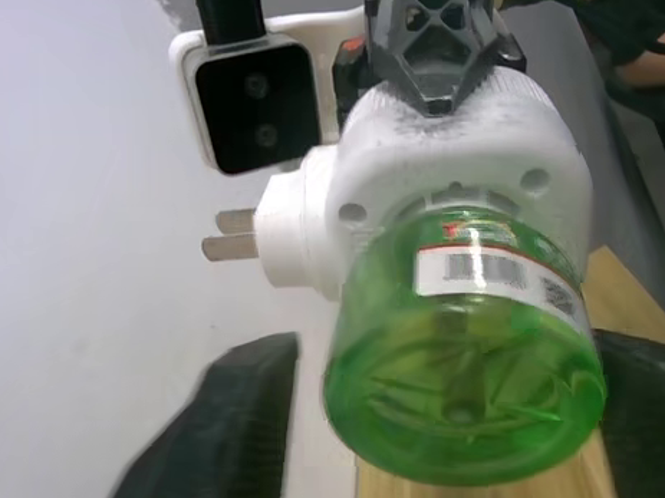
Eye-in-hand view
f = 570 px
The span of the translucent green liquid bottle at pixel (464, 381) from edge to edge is 4.1 centimetres.
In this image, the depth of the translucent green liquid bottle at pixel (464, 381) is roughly 8.9 centimetres.
